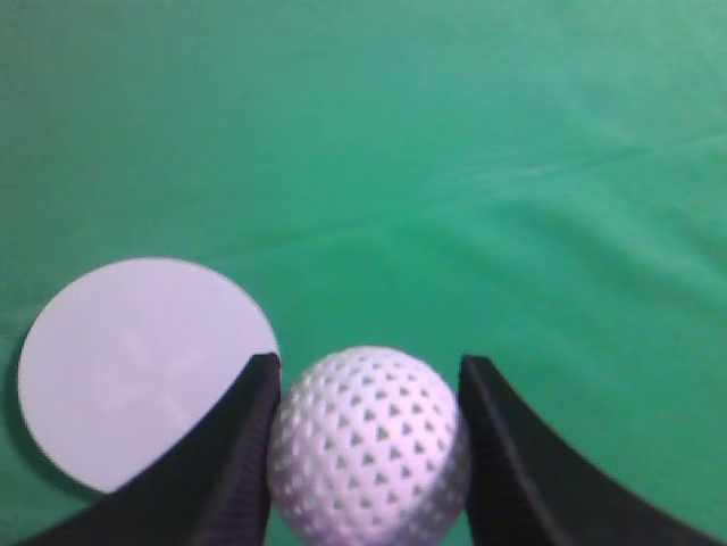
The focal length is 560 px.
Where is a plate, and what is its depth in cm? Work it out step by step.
Pixel: (136, 363)
Opposite edges: (35, 441), (221, 275)
Size in the image = √((221 − 35)² + (441 − 275)²) = 249 px
Physical size ≈ 11.5 cm
Depth = focal length × physical size ÷ size in the image = 560 × 11.5 ÷ 249 = 25.9 cm
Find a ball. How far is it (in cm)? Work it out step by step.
Pixel: (373, 445)
Opposite edges: (272, 445), (465, 445)
Size in the image = 465 − 272 = 193 px
Physical size ≈ 3.4 cm
Depth = focal length × physical size ÷ size in the image = 560 × 3.4 ÷ 193 = 9.9 cm
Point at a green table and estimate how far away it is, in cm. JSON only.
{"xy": [510, 170], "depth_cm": 27.8}
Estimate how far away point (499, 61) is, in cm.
27.5
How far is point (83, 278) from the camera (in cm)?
26.3
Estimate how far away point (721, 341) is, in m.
0.28
